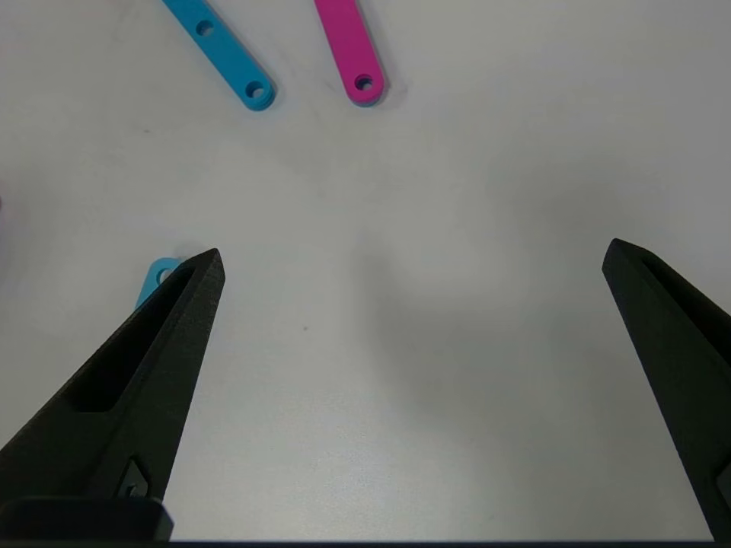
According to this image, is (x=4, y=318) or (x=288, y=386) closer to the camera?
(x=288, y=386)

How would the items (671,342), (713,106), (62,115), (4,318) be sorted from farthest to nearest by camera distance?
(62,115), (4,318), (713,106), (671,342)

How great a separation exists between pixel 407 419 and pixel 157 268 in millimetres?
138

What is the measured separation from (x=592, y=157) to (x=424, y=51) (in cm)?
10.1

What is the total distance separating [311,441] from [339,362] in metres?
0.04

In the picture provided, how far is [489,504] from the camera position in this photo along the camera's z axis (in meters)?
0.21

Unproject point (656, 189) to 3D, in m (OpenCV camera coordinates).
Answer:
(0.135, -0.039, 0.226)

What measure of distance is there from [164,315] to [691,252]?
0.22m

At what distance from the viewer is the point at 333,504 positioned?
21.7 centimetres

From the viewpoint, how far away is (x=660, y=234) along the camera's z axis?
0.727 feet

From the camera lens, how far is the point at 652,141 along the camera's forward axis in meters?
0.23

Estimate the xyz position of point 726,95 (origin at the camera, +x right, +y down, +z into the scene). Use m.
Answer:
(0.171, -0.085, 0.230)

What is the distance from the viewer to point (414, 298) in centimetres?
23.2

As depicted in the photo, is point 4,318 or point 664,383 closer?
point 664,383

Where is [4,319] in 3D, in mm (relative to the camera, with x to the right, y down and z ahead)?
(-188, 24, 261)

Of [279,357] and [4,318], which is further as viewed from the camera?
[4,318]

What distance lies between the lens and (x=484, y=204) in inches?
9.30

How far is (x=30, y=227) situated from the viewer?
0.27 meters

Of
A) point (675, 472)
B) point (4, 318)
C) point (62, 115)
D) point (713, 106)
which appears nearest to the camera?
point (675, 472)

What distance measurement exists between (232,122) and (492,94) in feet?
0.44

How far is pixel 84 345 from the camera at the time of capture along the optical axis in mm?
251

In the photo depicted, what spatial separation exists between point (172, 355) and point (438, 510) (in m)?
0.16

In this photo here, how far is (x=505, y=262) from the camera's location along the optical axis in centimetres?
22.9
